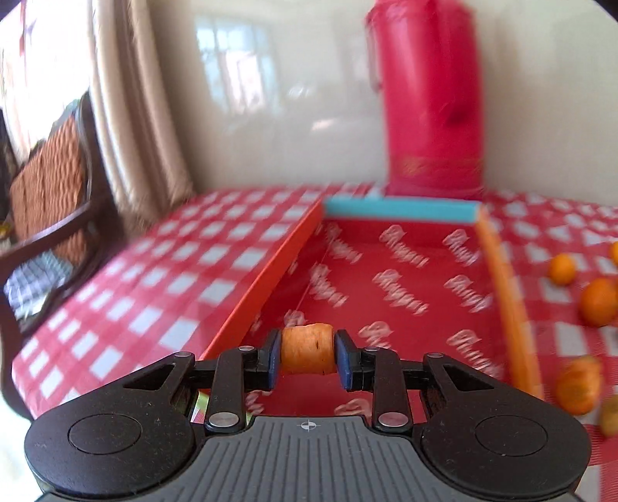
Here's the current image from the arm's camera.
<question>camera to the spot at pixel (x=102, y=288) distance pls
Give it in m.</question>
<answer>0.326 m</answer>
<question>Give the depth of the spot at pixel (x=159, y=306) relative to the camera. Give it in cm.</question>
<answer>27.7 cm</answer>
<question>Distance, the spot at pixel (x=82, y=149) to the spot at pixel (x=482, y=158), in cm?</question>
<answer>89.4 cm</answer>
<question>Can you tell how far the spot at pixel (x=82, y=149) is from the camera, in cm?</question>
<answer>55.4 cm</answer>
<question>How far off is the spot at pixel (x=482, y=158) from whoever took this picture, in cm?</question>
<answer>30.9 cm</answer>
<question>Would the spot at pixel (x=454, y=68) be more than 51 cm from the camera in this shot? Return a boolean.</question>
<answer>false</answer>
